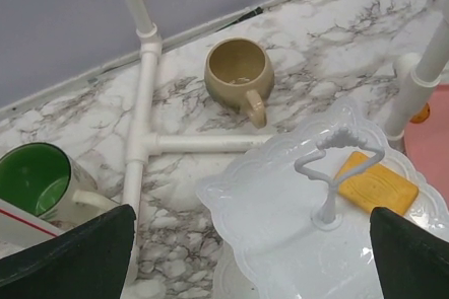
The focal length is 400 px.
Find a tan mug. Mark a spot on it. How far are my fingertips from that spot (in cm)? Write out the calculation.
Where the fingertips would meet: pixel (251, 215), depth ≈ 14.9 cm
Tan mug: pixel (249, 68), depth ≈ 60.0 cm
Ahead = object depth - fingertip depth = 60.0 - 14.9 = 45.1 cm
Right of the fingertips ≈ -2.4 cm
Down from the fingertips ≈ -16.5 cm
Straight-line distance = sqrt(ahead^2 + right^2 + down^2) = sqrt(45.1^2 + (-2.4)^2 + (-16.5)^2) = 48.1 cm
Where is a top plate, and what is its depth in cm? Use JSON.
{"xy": [312, 274], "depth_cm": 27.4}
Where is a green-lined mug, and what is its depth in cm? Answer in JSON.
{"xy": [37, 177], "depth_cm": 51.4}
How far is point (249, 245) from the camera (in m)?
0.284
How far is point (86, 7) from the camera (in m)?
0.571
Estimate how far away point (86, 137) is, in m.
0.615
